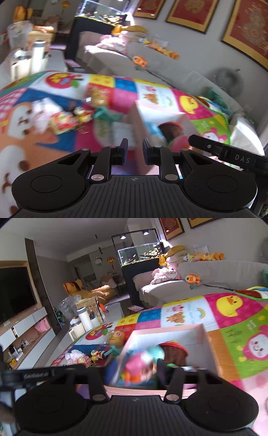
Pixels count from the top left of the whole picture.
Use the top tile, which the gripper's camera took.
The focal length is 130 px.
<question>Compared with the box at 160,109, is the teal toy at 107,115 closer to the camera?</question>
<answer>yes</answer>
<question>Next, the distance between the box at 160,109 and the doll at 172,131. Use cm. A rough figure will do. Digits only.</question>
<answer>9</answer>
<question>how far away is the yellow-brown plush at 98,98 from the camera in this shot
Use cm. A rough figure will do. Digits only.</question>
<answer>34</answer>
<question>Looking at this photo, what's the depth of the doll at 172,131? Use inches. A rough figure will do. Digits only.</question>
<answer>12</answer>
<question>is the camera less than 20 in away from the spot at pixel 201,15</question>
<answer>no</answer>
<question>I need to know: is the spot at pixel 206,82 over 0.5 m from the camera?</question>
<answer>yes</answer>
